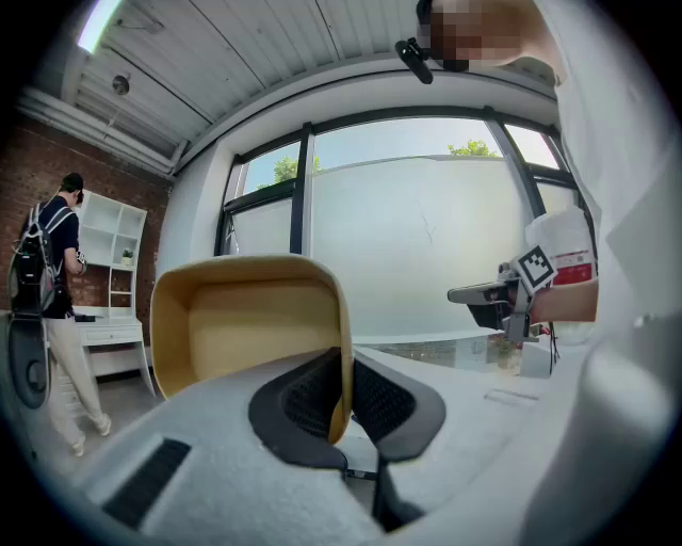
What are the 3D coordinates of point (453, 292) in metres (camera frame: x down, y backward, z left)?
(0.042, -0.267, -0.209)

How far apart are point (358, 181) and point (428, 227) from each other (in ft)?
2.009

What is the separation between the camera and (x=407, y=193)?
1.006m

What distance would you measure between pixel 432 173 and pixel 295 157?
1.240 metres

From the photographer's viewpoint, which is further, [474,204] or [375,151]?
[375,151]

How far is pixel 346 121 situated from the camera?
120.4 centimetres

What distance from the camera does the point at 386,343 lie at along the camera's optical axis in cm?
92.5

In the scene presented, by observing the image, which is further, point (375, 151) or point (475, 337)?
point (375, 151)

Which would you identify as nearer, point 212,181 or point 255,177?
point 212,181

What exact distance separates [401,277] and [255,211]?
4.689ft

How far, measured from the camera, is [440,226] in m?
0.923

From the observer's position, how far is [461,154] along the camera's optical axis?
91.6cm

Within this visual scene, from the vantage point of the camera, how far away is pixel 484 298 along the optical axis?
219 mm

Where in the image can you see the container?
[241,320]

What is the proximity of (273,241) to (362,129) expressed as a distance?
1299mm

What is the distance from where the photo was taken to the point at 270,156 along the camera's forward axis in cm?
147.1

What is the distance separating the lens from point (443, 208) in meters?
0.927

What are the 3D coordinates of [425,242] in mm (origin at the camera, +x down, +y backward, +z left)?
(-176, -940, -524)
